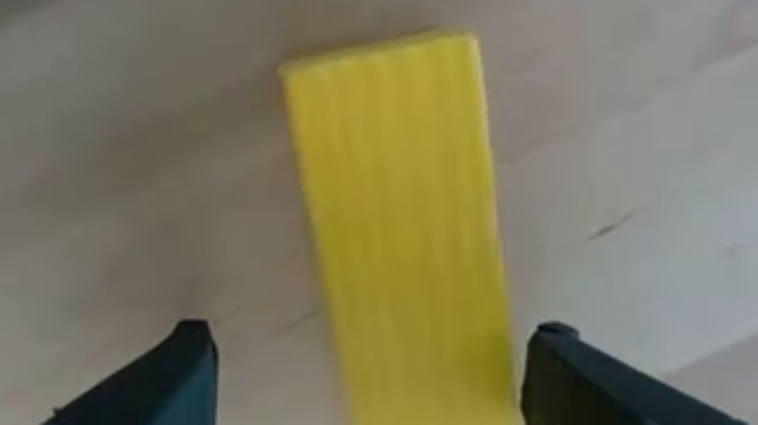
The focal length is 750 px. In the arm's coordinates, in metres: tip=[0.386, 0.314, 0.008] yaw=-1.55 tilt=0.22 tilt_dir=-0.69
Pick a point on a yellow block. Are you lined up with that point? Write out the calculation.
Yellow block: at (407, 278)
Going straight down, the gripper lands at: (362, 369)
Offset right in the image ≈ 0.004 m
Offset up in the image ≈ 0.015 m
Image right, in the arm's axes = (cos(yaw), sin(yaw)) = (cos(-1.55), sin(-1.55)) = (0.021, -1.000)
Image up, in the arm's axes = (-sin(yaw), cos(yaw)) = (1.000, 0.021)
Move = offset right × image right + offset up × image up = 0.004 × (0.021, -1.000) + 0.015 × (1.000, 0.021) = (0.015, -0.004) m
Goal = tip + move = (0.386, 0.314) + (0.015, -0.004) = (0.401, 0.310) m
Distance to move = √(0.015² + (-0.004)²) = 0.016 m
Lined up (within 0.02 m)? 0.016 < 0.02, so yes
